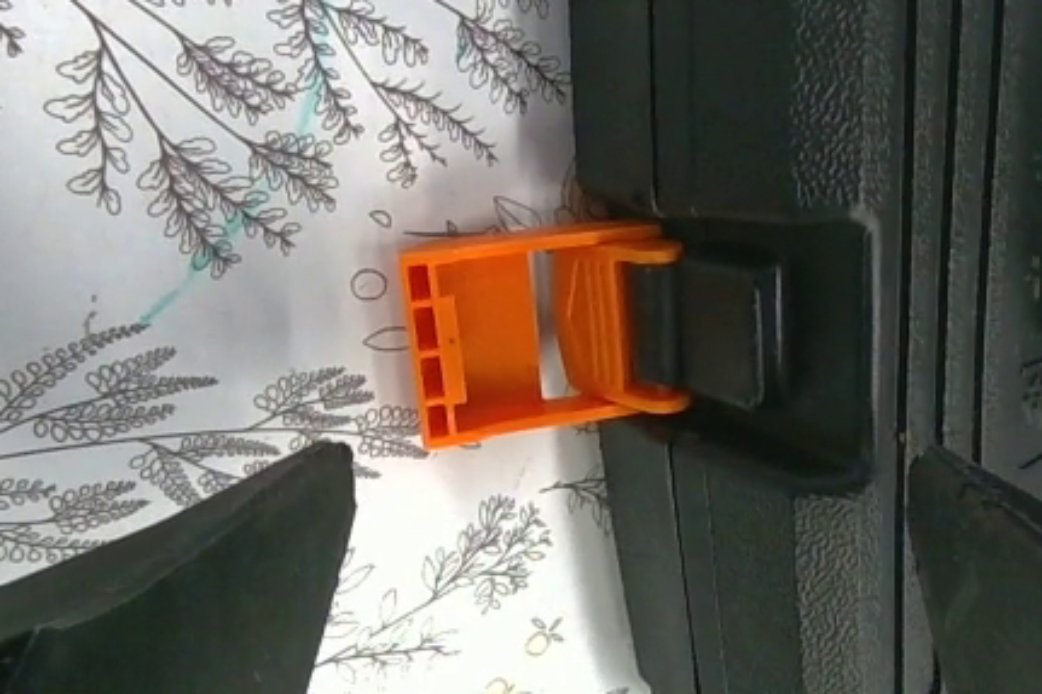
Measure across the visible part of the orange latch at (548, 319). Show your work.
Actual span ≈ 3.6 cm
Opposite edges: (537, 231), (562, 423)
Span in the image = √((562 - 537)² + (423 - 231)²) = 194 px
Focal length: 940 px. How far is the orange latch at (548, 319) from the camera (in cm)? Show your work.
Distance = focal length · actual span / span in the image = 940 · 3.6 / 194 = 17.4 cm
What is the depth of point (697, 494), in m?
0.172
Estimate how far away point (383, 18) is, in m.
0.155
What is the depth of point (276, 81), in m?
0.146
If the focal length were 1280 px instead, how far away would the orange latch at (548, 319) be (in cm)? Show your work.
Distance = focal length · actual span / span in the image = 1280 · 3.6 / 194 = 23.8 cm
